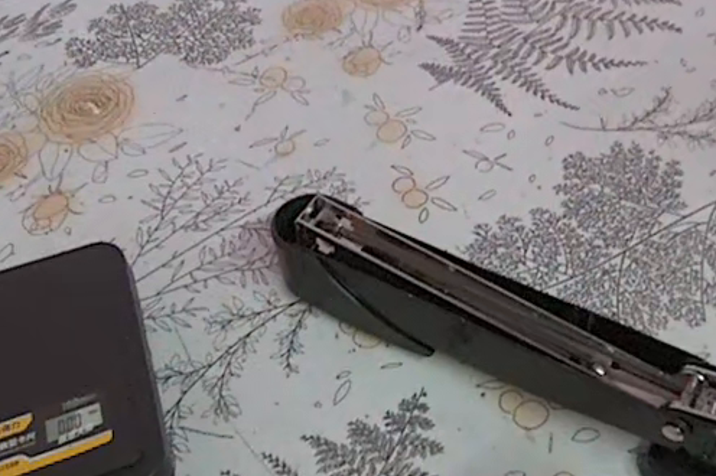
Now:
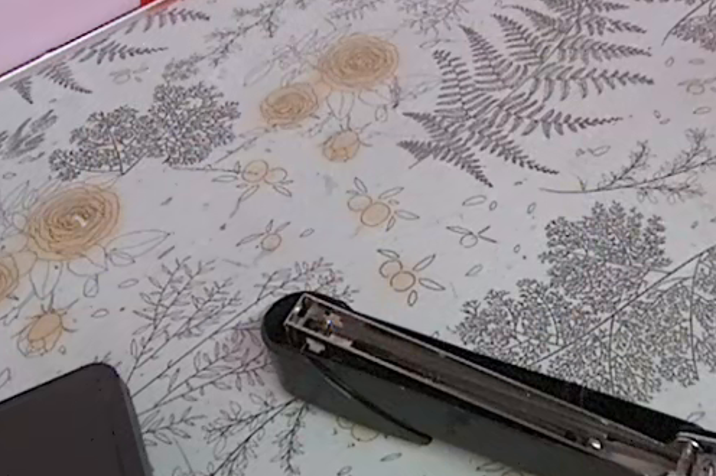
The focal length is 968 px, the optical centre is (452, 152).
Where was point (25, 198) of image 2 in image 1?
[39, 80]
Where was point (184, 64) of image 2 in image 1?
out of view
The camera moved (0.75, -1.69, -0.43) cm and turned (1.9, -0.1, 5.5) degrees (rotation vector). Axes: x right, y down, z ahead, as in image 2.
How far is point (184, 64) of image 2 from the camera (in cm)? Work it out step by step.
In image 1: out of view, so can't triangulate
Depth ≈ 48.3 cm
